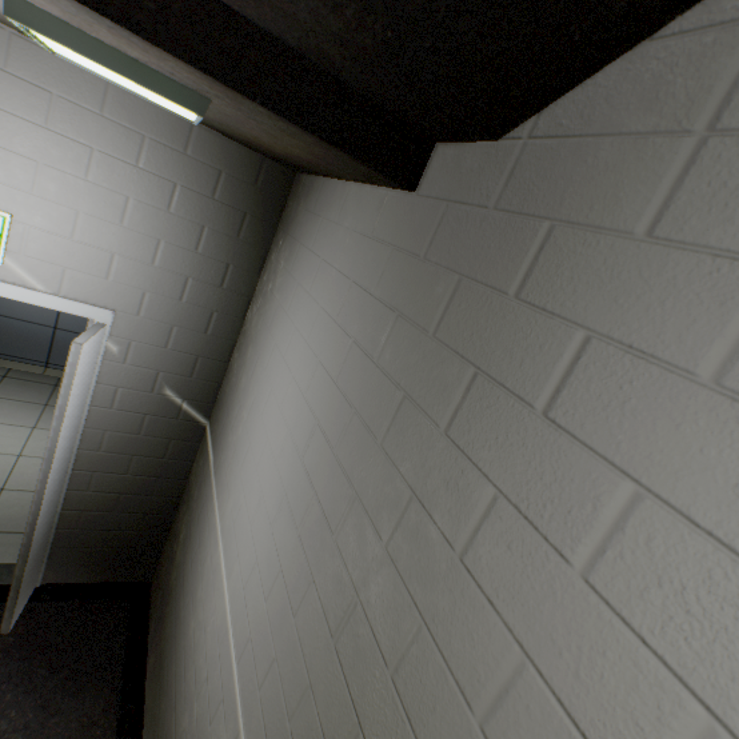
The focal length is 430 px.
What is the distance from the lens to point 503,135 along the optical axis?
1.02 meters

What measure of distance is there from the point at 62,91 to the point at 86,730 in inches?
137

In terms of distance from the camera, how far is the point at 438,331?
1.07 meters

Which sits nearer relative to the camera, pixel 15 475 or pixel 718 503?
pixel 718 503

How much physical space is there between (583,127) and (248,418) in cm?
197

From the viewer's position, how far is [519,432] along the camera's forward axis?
2.59 ft

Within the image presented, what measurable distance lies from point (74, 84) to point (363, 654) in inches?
108

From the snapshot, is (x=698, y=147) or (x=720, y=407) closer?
(x=720, y=407)

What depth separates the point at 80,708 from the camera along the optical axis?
2626 mm

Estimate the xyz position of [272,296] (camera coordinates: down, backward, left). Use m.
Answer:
(-0.42, -2.47, 0.55)

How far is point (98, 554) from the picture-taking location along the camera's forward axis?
327 cm

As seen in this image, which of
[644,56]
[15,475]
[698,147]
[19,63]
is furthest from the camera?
[15,475]

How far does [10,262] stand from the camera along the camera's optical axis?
92.2 inches

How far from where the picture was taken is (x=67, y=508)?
9.96 ft

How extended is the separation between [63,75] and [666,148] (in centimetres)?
265

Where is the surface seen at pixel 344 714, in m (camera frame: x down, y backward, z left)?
(0.83, -1.04, 0.06)

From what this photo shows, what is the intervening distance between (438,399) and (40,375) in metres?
6.22

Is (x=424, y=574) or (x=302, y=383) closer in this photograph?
(x=424, y=574)

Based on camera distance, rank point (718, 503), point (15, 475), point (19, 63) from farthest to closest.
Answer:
point (15, 475) > point (19, 63) > point (718, 503)

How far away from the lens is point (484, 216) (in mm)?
1019

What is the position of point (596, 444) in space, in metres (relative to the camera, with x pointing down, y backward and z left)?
(0.12, -0.66, -0.36)

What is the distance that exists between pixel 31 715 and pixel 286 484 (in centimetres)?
236

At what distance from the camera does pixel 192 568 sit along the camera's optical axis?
8.39 feet
